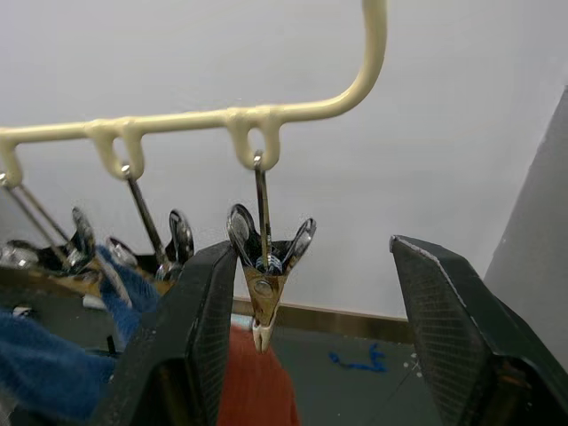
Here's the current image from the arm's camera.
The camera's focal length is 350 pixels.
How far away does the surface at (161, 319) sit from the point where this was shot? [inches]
2.6 inches
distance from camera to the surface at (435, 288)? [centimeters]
7.8 centimeters
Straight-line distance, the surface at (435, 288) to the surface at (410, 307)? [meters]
0.018 meters
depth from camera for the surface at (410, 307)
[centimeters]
9.4 centimeters
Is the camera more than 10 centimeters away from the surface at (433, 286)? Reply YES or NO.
NO
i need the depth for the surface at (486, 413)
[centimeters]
6.4 centimeters
